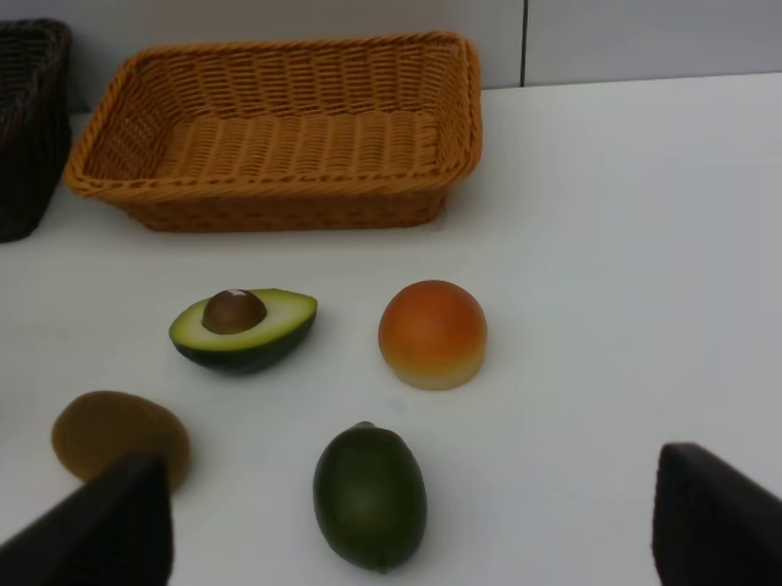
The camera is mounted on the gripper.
In the real world, how long is the orange basket near (281, 136)?
29.8 centimeters
Tell me which of the orange basket near (281, 136) and the avocado near (246, 327) is more distant from the lens.
the orange basket
